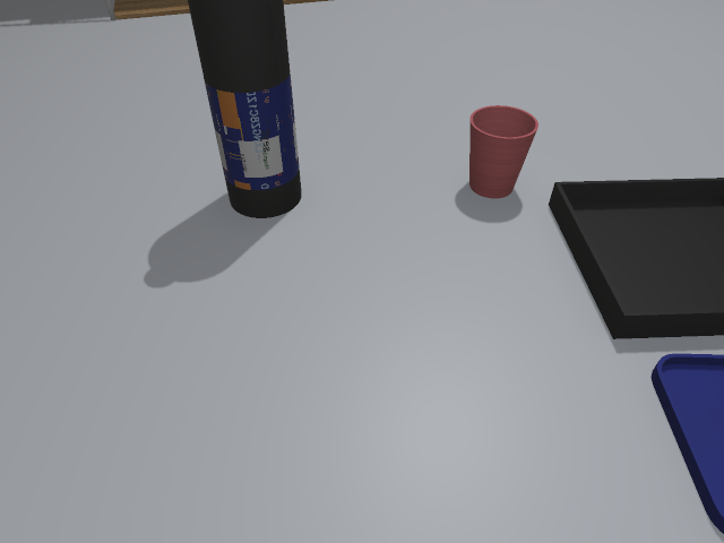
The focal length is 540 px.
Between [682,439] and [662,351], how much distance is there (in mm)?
97

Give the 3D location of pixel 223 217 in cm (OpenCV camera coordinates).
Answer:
(-16.3, -6.3, 63.6)

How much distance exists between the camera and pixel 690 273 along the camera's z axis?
22.17 inches

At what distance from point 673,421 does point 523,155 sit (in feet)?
1.054

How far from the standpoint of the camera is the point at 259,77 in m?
0.522

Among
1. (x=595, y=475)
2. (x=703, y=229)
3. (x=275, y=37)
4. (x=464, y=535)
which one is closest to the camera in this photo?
(x=464, y=535)

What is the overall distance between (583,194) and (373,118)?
0.327m

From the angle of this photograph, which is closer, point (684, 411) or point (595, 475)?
point (595, 475)

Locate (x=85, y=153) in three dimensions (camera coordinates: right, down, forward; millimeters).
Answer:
(-378, -161, 738)

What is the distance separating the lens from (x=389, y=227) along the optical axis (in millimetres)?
622

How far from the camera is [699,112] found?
2.689 feet

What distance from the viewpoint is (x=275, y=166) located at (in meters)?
0.594

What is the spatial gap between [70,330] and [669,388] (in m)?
0.542

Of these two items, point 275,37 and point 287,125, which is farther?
point 287,125

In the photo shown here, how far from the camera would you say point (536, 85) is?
887 mm

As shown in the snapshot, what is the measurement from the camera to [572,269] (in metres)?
0.571

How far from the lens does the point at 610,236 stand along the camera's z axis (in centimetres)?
60.5
